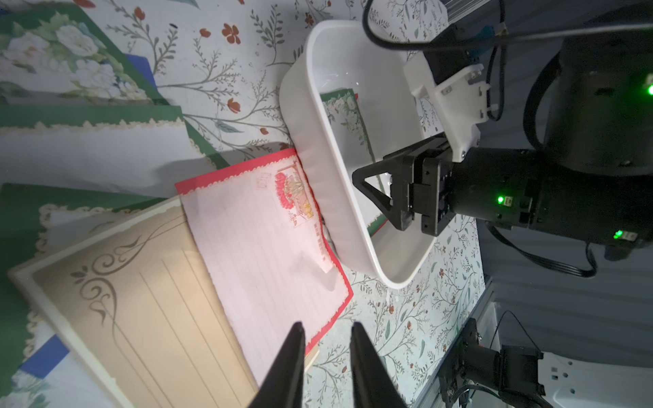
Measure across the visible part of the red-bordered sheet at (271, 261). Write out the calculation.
True size ≈ 11.4 cm
Edge pixels: (214, 285), (327, 239)
Apparent size = sqrt((327 - 214)^2 + (285 - 239)^2) = 122 px
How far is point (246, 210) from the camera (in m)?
0.185
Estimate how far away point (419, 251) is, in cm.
27.2
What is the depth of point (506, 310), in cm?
67.6
